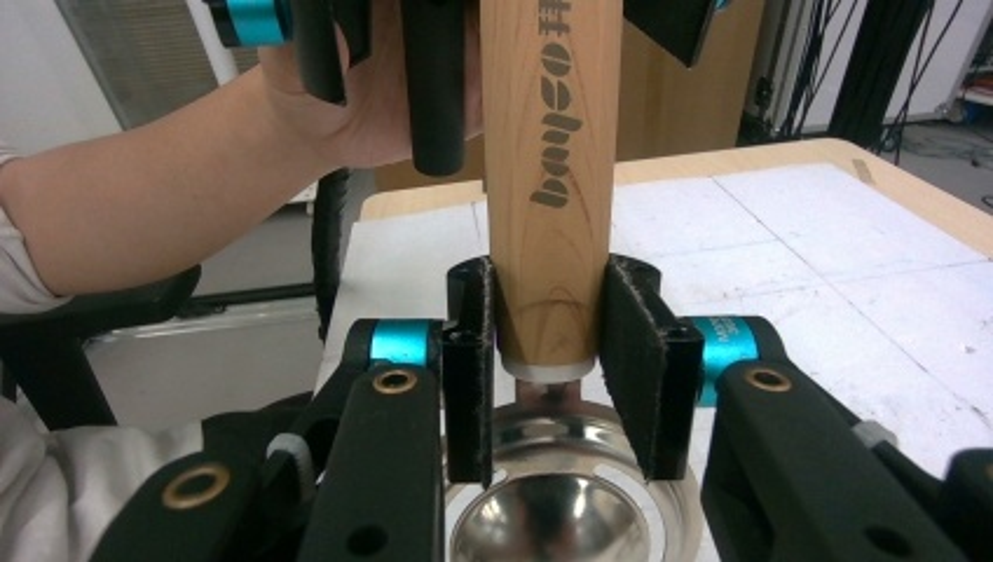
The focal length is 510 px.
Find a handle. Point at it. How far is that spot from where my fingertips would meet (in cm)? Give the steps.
Where the fingertips would meet: at (536, 319), depth ≈ 11.2 cm
Handle: at (549, 38), depth ≈ 8.6 cm
Ahead = object depth - fingertip depth = 8.6 - 11.2 = -2.6 cm
Right of the fingertips ≈ 0.0 cm
Down from the fingertips ≈ -4.9 cm
Distance = sqrt(ahead^2 + right^2 + down^2) = sqrt((-2.6)^2 + 0.0^2 + (-4.9)^2) = 5.5 cm
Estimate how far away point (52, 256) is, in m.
0.312
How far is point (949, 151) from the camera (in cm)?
215.5
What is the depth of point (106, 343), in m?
1.503
